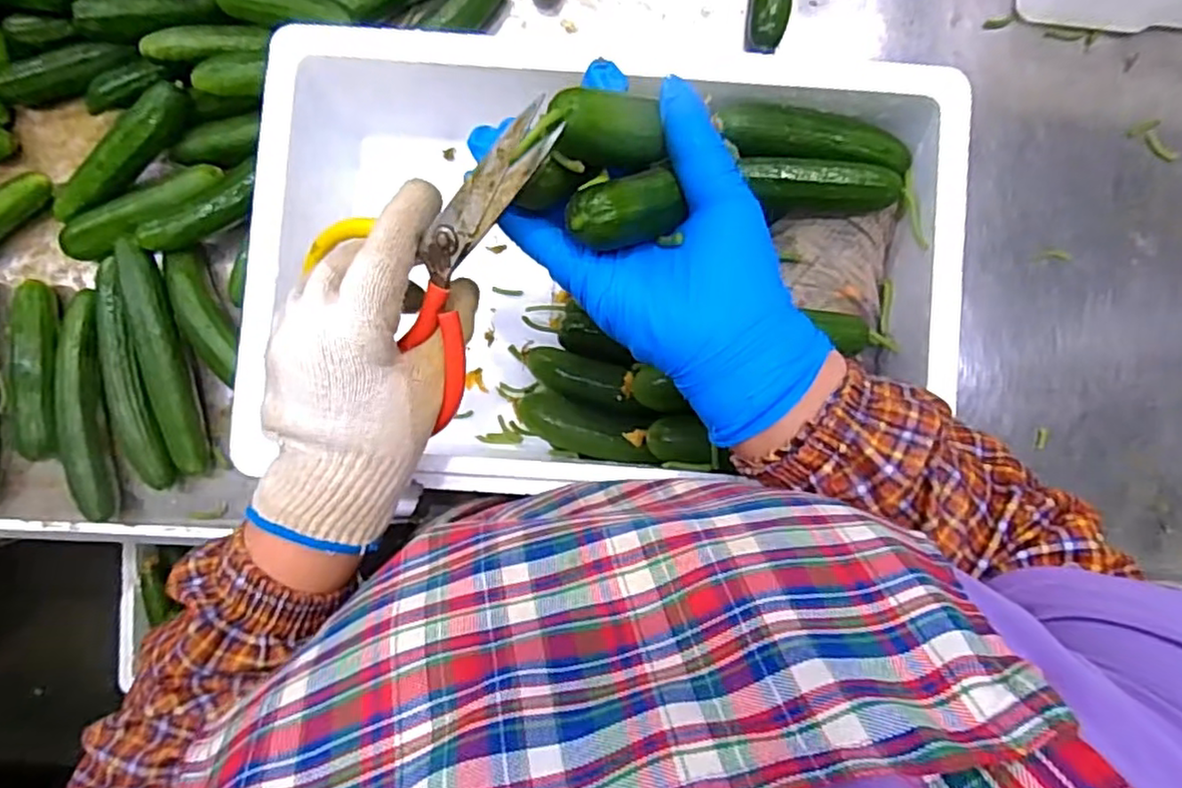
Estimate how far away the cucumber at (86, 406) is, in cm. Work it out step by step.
Opposite edges: (71, 295), (100, 523)
Real size: about 17.1 cm
Size in the image = sqrt((100 - 71)^2 + (523 - 295)^2) = 230 px
Focal length: about 660 px
Depth = focal length * real size / size in the image = 660 * 17.1 / 230 = 49.1 cm
